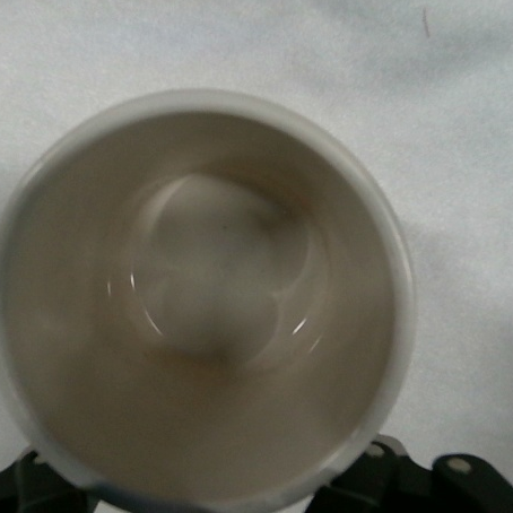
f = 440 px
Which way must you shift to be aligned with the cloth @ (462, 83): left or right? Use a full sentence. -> The cloth @ (462, 83) lies to the gripper's right.
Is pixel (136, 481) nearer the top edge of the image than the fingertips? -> No.
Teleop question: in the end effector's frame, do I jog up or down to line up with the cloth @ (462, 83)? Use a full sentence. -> In the tool frame, the vertical direction toward the cloth @ (462, 83) is up.
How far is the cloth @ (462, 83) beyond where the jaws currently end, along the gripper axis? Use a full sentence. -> The approach depth from the fingertips to the cloth @ (462, 83) is about 1.9 cm.
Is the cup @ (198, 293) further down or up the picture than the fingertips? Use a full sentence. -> The cup @ (198, 293) is further up in the picture.
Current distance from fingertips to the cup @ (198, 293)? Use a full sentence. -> The distance separating the cup @ (198, 293) from the fingertips is 4.2 cm.
